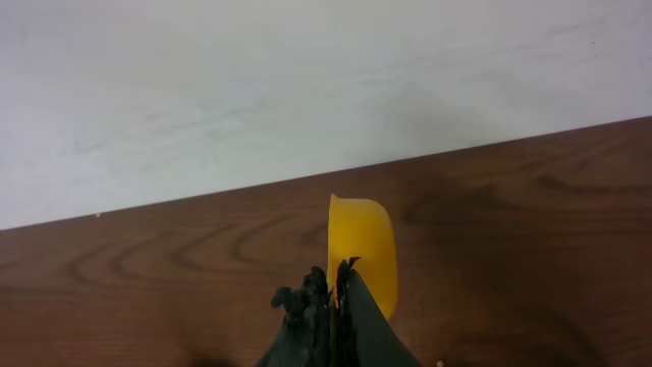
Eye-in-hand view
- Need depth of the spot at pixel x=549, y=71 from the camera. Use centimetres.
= 37.3
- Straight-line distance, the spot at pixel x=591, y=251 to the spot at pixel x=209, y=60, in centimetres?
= 45.2
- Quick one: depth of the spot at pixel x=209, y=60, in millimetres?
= 357
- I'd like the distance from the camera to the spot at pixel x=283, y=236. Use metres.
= 0.453
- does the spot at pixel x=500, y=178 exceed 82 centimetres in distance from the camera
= No
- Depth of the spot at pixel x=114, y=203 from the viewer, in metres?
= 0.555
